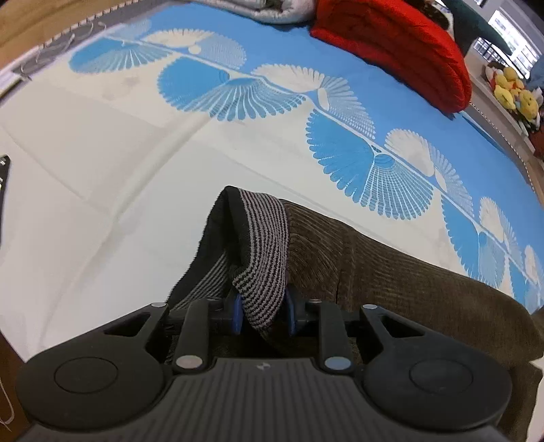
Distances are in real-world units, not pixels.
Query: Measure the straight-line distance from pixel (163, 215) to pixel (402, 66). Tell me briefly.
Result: Best guess: 78.3 centimetres.
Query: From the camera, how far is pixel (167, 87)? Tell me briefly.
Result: Depth: 34.6 centimetres.
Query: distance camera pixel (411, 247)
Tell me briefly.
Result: 33.3 centimetres or so.
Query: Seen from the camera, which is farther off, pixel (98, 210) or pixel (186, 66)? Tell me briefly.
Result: I think pixel (186, 66).
